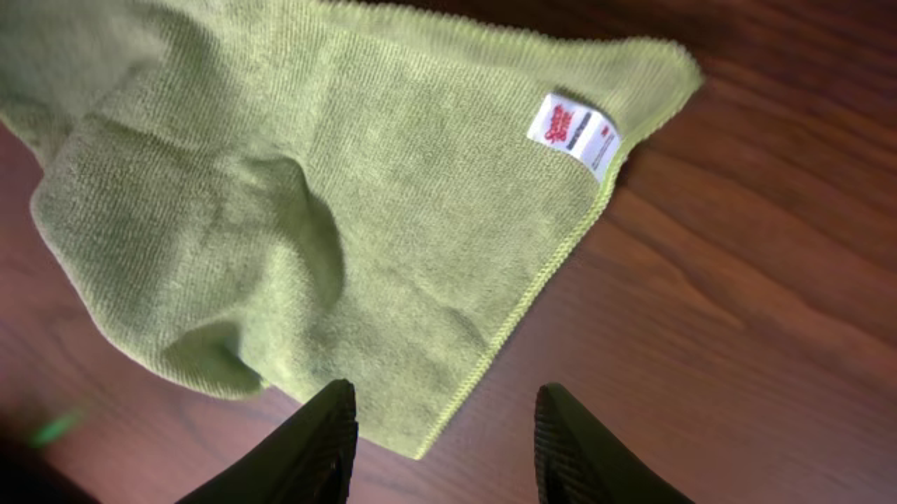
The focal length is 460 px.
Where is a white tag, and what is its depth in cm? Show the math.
Location: (571, 128)
Edge pixels: (540, 110), (613, 155)
Apparent size = √((613 - 540)² + (155 - 110)²) = 86 px
Physical size ≈ 3.4 cm
Distance = focal length · physical size / apparent size = 460 · 3.4 / 86 = 18.2 cm
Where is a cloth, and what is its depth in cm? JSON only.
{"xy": [313, 221], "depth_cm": 21.6}
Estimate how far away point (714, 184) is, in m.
0.180
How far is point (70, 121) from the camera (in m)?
0.250
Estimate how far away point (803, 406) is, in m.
0.195
